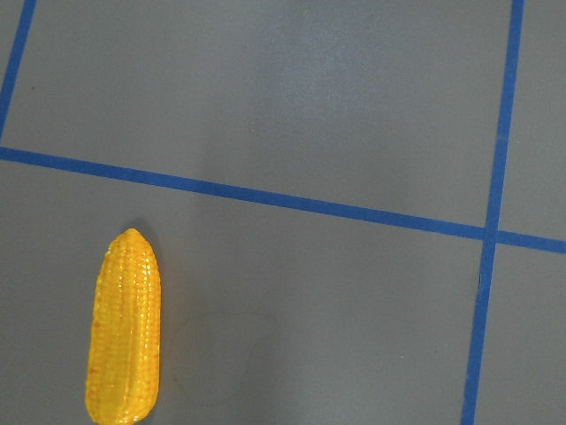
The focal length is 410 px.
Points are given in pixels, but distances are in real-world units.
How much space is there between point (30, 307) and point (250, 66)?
25.6cm

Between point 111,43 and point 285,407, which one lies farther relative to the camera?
point 111,43

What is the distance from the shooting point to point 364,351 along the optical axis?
313 mm

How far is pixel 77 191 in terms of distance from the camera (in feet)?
1.057

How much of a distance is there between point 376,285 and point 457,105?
0.519 feet

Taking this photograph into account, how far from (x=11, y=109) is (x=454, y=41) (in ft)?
1.190

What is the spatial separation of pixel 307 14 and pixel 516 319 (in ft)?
0.962

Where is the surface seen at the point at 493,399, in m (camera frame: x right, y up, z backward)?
(0.161, -0.144, -0.311)

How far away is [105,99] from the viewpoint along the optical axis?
12.92 inches

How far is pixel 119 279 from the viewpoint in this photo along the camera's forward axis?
280 millimetres

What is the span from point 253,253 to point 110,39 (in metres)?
0.210

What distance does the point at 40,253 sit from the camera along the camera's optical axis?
12.52 inches

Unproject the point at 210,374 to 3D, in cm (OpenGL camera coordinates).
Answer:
(-5.6, -12.5, -31.1)

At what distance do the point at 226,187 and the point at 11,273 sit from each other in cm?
18.1

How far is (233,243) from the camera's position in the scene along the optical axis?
0.319 meters

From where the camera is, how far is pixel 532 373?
1.025 ft

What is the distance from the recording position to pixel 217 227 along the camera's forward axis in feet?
1.051

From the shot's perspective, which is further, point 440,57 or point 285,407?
point 440,57

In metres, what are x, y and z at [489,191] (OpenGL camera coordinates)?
(0.163, 0.015, -0.323)

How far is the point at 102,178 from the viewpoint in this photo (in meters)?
0.323
